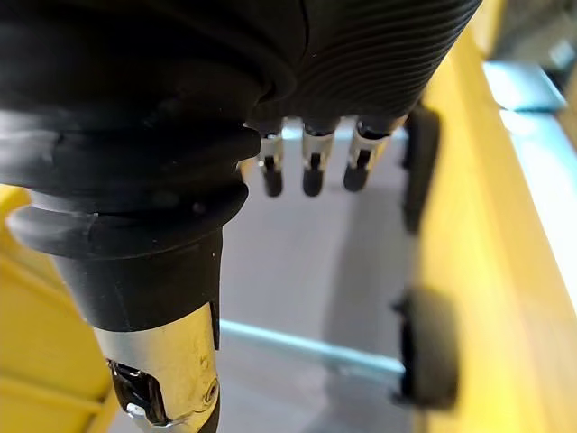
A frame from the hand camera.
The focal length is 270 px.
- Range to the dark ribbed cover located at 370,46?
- About 2.6in.
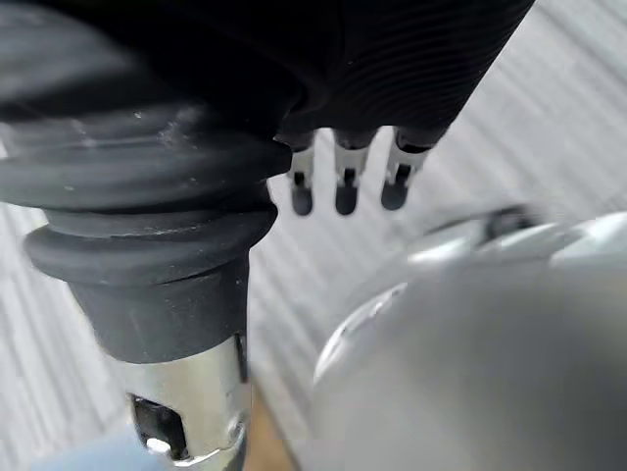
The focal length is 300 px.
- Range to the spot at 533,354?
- About 6.8in.
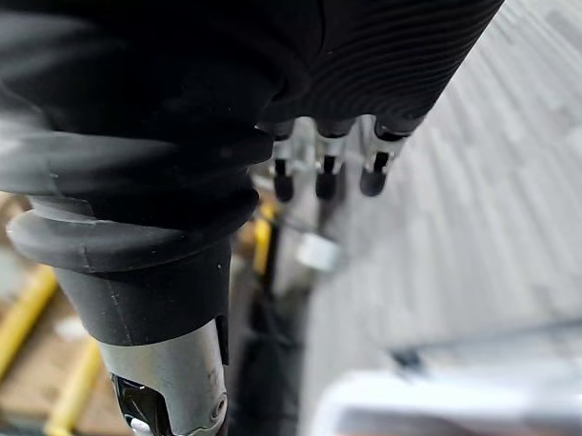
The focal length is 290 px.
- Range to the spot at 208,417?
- About 3.7in.
